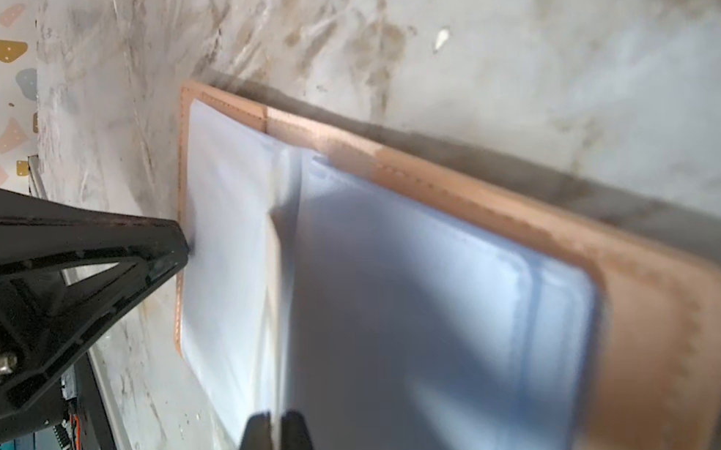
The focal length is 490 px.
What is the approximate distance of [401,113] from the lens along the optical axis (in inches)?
4.01

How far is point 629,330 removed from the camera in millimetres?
74

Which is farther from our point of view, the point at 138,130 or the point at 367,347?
the point at 138,130

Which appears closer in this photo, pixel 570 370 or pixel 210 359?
pixel 570 370

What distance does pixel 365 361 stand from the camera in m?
0.110

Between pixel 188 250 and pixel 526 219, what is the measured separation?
0.125m

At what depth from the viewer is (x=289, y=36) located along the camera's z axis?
0.413 feet

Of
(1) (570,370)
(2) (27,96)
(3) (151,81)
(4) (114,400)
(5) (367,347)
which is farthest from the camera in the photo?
(2) (27,96)

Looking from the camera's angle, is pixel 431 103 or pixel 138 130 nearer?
pixel 431 103

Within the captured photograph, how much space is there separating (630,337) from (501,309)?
1.7cm

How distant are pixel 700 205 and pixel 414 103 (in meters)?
0.048

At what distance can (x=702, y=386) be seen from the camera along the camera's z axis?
0.070 meters

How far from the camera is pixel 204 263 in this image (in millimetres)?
165

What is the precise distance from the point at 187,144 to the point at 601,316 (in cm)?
13.9

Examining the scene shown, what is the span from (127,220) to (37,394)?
0.207 ft

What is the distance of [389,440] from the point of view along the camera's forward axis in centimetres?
10.7

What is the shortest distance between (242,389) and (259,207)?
2.22 inches

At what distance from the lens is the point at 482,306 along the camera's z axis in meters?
0.087

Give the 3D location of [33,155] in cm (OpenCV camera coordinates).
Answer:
(-41.5, -8.0, 56.1)

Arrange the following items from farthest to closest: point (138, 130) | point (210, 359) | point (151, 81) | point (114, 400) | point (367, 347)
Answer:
point (114, 400)
point (138, 130)
point (151, 81)
point (210, 359)
point (367, 347)

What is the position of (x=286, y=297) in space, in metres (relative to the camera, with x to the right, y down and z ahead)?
(-0.020, 0.017, 0.128)

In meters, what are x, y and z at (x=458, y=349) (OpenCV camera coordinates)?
(0.016, 0.019, 0.092)

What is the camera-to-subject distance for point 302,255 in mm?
122
